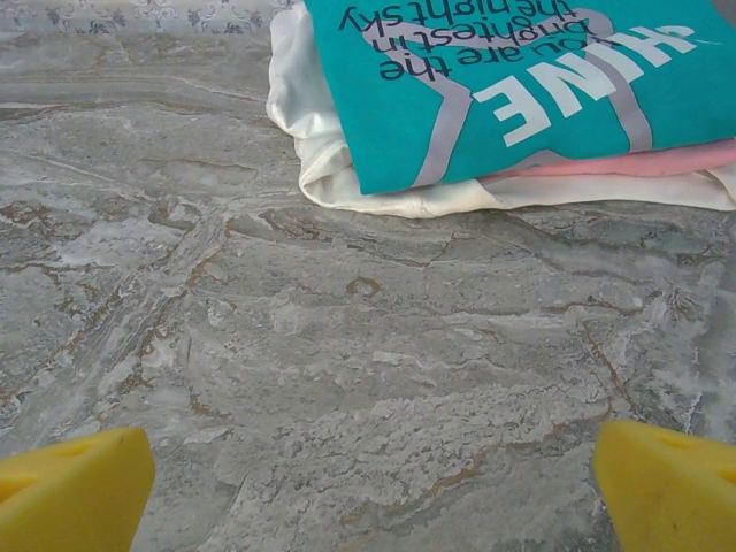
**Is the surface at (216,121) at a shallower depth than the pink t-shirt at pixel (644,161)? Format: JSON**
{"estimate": false}

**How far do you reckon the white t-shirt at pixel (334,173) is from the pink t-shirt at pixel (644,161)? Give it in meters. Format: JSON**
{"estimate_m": 0.163}

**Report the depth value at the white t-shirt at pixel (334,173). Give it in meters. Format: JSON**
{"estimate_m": 0.229}

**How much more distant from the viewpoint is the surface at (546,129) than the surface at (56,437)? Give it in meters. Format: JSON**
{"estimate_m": 0.051}

